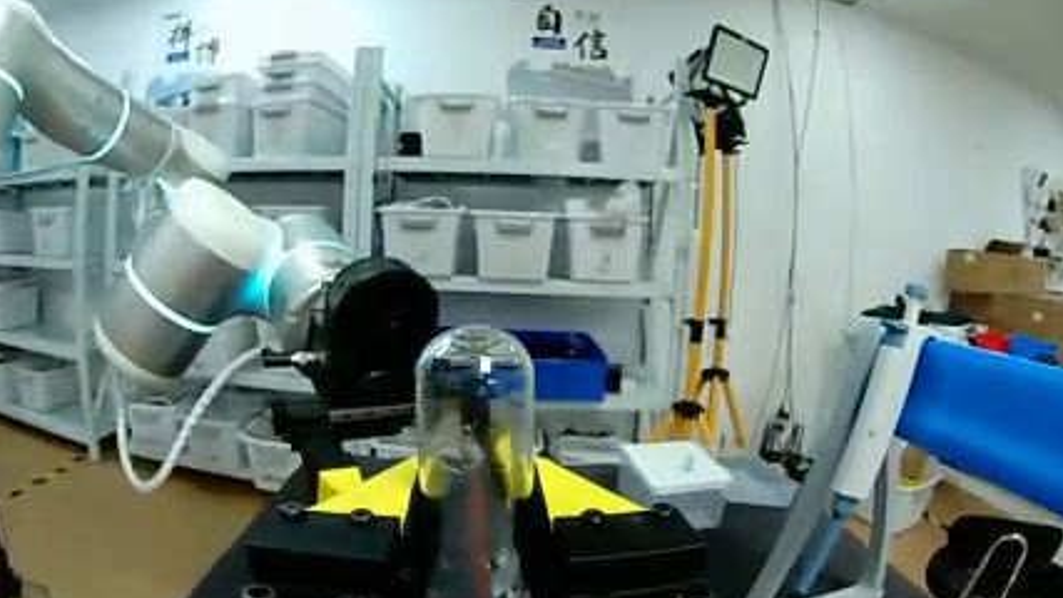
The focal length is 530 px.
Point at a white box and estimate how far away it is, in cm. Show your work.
Position in the image: (511, 237)
Opposite edges: (480, 244), (552, 247)
Size in the image = sqrt((552 - 480)^2 + (247 - 244)^2) = 72 px
Real size ≈ 24.2 cm
Distance from the camera = focal length * real size / size in the image = 530 * 24.2 / 72 = 178.1 cm
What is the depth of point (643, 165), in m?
1.825
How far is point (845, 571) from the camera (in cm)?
37.7
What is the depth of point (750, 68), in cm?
155.9
